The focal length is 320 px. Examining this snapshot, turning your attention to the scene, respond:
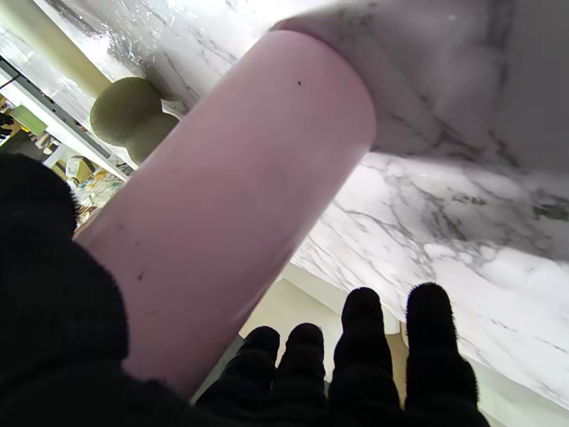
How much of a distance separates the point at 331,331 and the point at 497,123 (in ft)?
1.723

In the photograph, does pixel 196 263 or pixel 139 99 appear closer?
pixel 196 263

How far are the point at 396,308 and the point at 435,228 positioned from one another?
218 mm

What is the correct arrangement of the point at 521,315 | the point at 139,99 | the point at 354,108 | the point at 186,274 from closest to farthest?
the point at 186,274 < the point at 354,108 < the point at 521,315 < the point at 139,99

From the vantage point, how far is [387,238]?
0.222 meters

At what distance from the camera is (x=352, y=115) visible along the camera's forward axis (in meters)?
0.120

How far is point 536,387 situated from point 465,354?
2.59 inches

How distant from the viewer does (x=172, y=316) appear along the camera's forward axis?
0.286 feet

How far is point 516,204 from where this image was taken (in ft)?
0.401

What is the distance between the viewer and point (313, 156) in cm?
11.0

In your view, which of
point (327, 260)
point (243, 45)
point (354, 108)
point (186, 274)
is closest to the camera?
point (186, 274)

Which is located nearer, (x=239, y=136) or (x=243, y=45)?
(x=239, y=136)

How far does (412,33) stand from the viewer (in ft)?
0.313

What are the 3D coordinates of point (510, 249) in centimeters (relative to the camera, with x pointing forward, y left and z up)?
(14.6, -10.4, -1.6)

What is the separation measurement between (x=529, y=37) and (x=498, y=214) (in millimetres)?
76

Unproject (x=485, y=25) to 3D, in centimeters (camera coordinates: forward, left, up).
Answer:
(8.2, -5.0, 4.7)

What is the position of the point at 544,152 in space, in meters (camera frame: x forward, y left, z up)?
(0.098, -0.080, 0.019)

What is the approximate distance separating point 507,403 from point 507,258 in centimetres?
37.8

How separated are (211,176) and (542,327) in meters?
0.209

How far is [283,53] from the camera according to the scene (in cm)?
11.3

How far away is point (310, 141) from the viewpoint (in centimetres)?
10.9

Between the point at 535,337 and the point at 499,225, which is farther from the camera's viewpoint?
the point at 535,337

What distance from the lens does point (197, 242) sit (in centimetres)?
9.0
